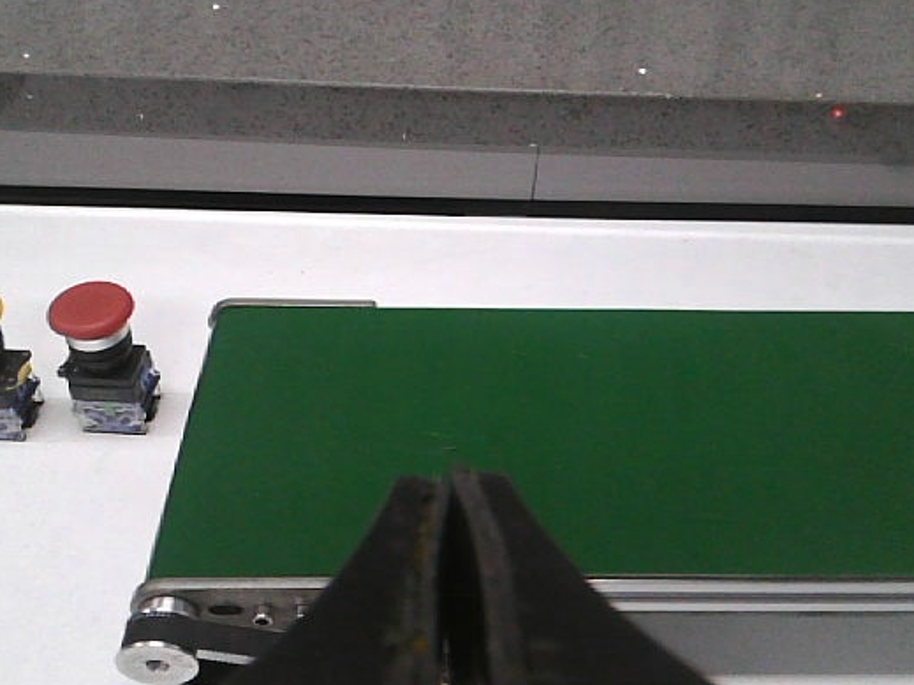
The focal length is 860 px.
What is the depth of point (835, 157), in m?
0.584
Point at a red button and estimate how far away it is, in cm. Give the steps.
Pixel: (95, 309)
Edge pixels: (48, 310), (132, 310)
Size in the image = 132 - 48 = 84 px
Actual size: about 3.8 cm
Distance from the camera = focal length * actual size / size in the image = 860 * 3.8 / 84 = 38.9 cm
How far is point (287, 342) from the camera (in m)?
0.400
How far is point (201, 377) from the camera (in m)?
0.383
